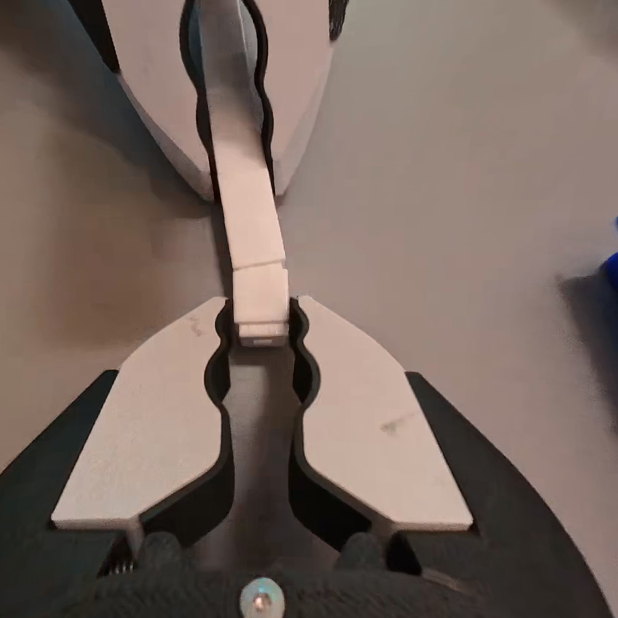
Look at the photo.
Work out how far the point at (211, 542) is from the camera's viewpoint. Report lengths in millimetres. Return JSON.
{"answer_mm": 126}
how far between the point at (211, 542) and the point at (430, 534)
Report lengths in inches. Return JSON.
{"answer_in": 3.6}
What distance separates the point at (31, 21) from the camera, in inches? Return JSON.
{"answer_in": 7.3}
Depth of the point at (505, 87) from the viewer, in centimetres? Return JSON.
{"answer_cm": 22.9}
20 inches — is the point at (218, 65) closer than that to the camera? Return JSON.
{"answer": true}
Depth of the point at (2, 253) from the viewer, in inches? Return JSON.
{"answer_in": 5.7}
